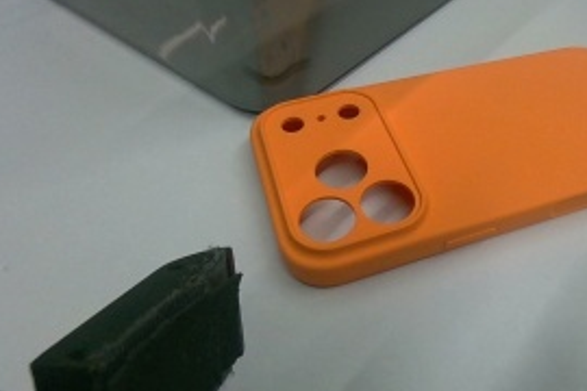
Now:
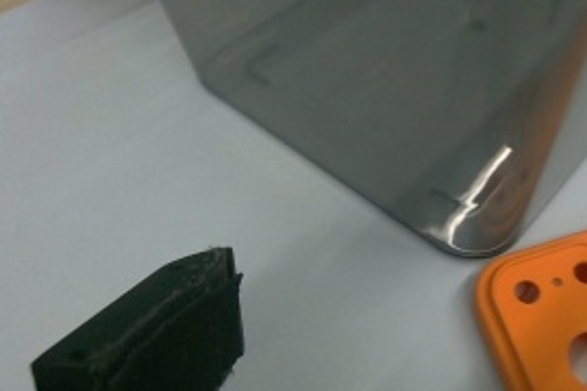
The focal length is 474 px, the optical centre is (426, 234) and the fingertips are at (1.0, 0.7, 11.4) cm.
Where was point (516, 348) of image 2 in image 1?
[271, 164]
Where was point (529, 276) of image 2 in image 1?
[297, 114]
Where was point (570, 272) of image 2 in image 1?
[335, 111]
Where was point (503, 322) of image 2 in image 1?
[265, 146]
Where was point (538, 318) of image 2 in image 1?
[296, 142]
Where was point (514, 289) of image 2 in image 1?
[280, 123]
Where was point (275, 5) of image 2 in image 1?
out of view
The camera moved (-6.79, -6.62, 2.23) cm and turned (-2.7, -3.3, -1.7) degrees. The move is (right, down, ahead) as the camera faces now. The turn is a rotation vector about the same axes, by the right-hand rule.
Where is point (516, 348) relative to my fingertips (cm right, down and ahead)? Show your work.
Same point in image 1: (271, 164)
Lens distortion: small
Without the rotation = (271, 164) rotated by (2.7, 3.3, 1.7) degrees = (302, 138)
Disparity in x = 302 - 516 = -214 px
Pixels from centre = 302 - 426 = -124 px
Depth = (focal length × move right - pixels from centre × move ahead) / disparity = (474 × (-6.79) - (-124) × 2.23) / (-214) = (-3218.46 - (-276.52)) / (-214) = -2941.94 / (-214) = 13.7 cm
Right of the camera = (x - centre x) × depth / focal length = (516 - 426) × 13.7 / 474 = 2.6 cm
Down from the camera = (y - centre y) × depth / focal length = (348 - 234) × 13.7 / 474 = 3.3 cm
From the fingertips = (right, down, depth) - fingertips = (2.6, 3.3, 13.7) - (1.0, 0.7, 11.4) = (1.6, 2.6, 2.3) cm
Would closing now pinch that exact spot? no
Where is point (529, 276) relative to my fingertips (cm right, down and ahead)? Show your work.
Same point in image 1: (297, 114)
Lens distortion: small
Without the rotation = (297, 114) rotated by (2.7, 3.3, 1.7) degrees = (328, 88)
Disparity in x = 328 - 529 = -201 px
Pixels from centre = 328 - 426 = -98 px
Depth = (focal length × move right - pixels from centre × move ahead) / disparity = (474 × (-6.79) - (-98) × 2.23) / (-201) = (-3218.46 - (-218.54)) / (-201) = -2999.92 / (-201) = 14.9 cm
Right of the camera = (x - centre x) × depth / focal length = (529 - 426) × 14.9 / 474 = 3.2 cm
Down from the camera = (y - centre y) × depth / focal length = (276 - 234) × 14.9 / 474 = 1.3 cm
From the fingertips = (right, down, depth) - fingertips = (3.2, 1.3, 14.9) - (1.0, 0.7, 11.4) = (2.2, 0.6, 3.5) cm
Would closing now pinch that exact spot? no
